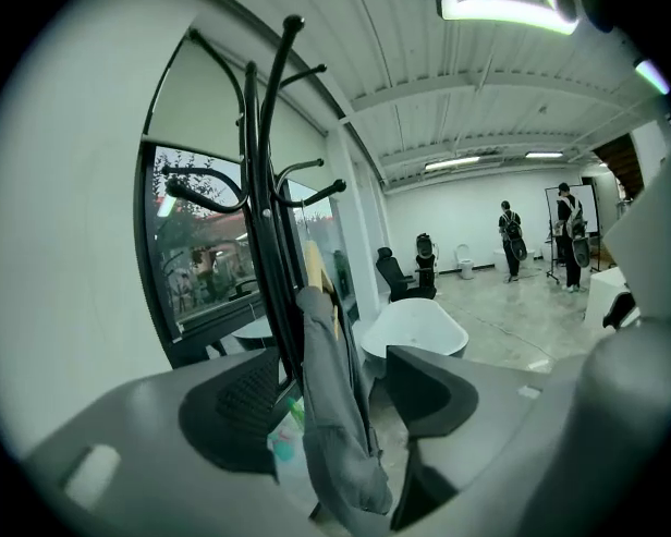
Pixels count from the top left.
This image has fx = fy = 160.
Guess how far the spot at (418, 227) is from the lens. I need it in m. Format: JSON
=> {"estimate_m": 3.87}
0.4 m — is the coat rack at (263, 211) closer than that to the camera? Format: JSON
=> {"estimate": true}
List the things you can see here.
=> A black coat stand, a grey garment on a wooden hanger, a window, a white tub, a black office chair, a toilet, a clothes rail, two people, ceiling lights and the gripper's jaws.
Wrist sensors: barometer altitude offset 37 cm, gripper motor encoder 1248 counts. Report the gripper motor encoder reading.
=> 1248 counts
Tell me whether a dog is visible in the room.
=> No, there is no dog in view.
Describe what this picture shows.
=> A wide-angle view from a gripper shows a black coat stand with a grey garment on a wooden hanger near a window, in a bright white room where two people wearing backpack-like gear stand in the background.
